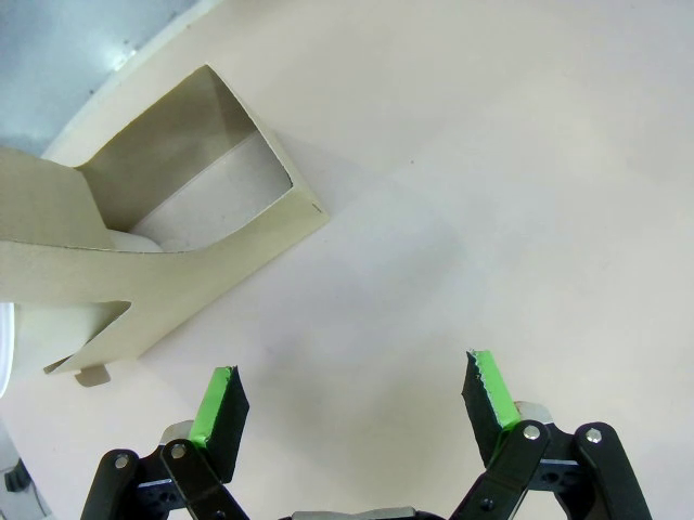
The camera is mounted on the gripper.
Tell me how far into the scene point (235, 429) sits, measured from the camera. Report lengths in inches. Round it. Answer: 5 inches.
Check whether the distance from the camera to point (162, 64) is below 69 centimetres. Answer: Yes.
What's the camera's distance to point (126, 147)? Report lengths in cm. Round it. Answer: 20 centimetres.
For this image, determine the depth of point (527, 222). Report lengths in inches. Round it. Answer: 9 inches.
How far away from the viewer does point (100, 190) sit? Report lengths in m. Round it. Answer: 0.22 metres.
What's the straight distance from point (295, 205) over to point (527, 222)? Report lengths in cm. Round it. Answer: 14 centimetres.
